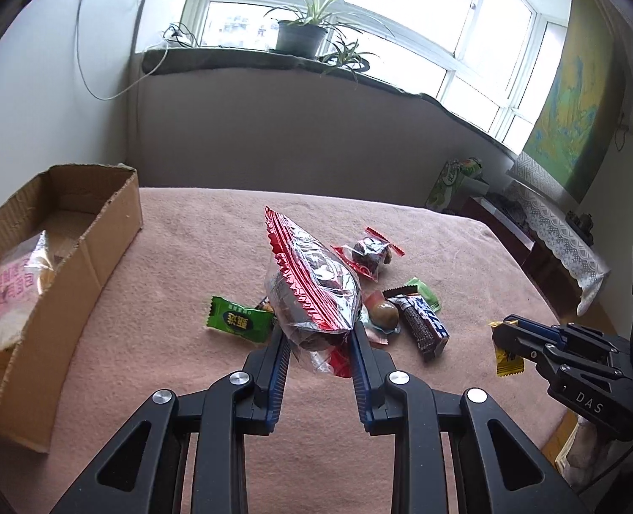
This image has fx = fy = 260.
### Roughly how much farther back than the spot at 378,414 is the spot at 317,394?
9.6 cm

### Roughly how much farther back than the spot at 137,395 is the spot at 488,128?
152.7 cm

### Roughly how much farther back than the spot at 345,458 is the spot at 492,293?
17.7 cm

